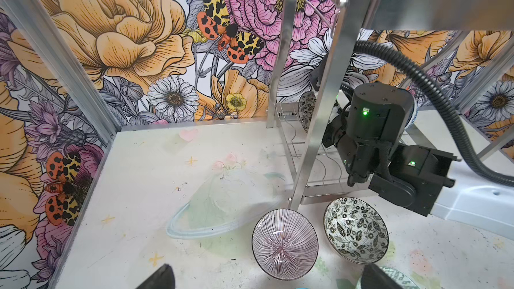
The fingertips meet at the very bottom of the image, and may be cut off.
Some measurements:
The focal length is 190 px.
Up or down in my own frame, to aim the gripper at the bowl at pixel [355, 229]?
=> down
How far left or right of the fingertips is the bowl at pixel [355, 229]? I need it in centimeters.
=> 18.1 cm right
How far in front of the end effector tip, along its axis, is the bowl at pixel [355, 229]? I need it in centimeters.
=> 23.8 cm
